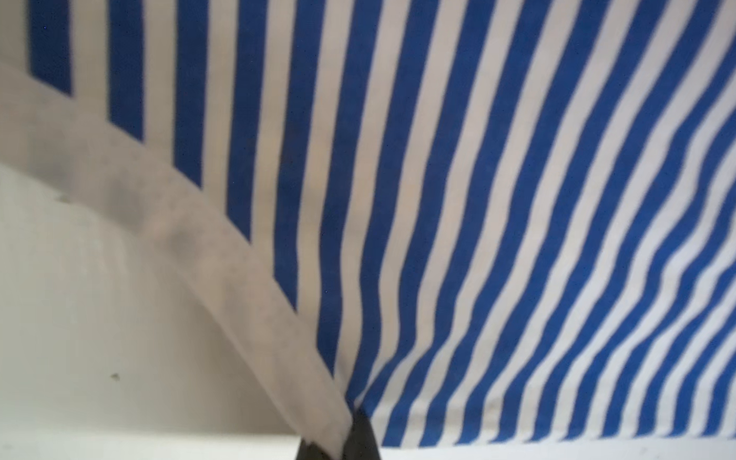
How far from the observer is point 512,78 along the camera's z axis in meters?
0.065

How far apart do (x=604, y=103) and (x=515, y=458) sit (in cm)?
10.1

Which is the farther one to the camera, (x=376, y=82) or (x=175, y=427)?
(x=175, y=427)

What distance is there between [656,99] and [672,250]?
33mm

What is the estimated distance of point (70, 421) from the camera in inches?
3.62

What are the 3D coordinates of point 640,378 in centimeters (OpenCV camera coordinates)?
(7.2, 3.7, 10.0)

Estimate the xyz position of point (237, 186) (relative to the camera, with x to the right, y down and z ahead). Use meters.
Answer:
(-0.026, -0.008, 0.066)

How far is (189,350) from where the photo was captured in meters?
0.087

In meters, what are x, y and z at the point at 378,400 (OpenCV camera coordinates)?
(0.002, 0.042, 0.093)

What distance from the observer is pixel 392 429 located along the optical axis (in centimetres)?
10.0

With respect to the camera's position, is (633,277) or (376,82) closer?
(376,82)

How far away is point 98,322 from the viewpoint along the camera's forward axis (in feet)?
0.266

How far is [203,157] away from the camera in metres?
0.063

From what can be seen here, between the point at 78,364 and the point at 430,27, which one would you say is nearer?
the point at 430,27

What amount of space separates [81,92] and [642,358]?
136 mm

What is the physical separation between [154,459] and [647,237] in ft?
0.464

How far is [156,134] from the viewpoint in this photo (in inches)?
2.38

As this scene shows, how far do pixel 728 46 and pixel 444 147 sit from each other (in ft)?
0.167

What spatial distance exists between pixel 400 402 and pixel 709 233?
0.257 feet

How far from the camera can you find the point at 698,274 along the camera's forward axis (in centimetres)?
8.7

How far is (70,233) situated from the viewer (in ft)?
0.235
